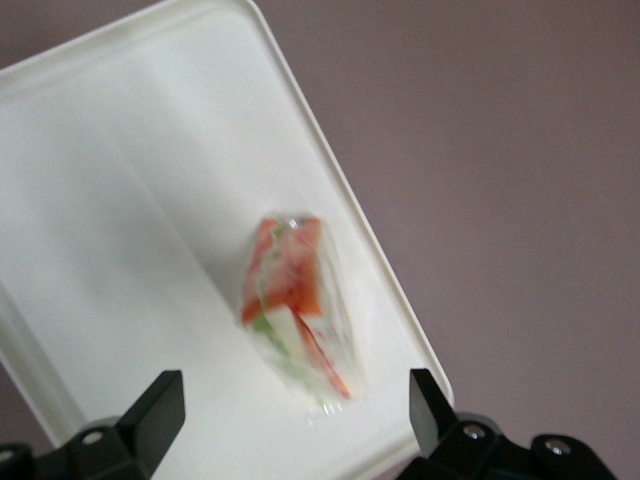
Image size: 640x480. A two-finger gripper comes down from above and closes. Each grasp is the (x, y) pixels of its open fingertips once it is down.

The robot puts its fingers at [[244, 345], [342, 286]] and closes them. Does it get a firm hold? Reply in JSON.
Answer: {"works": true}

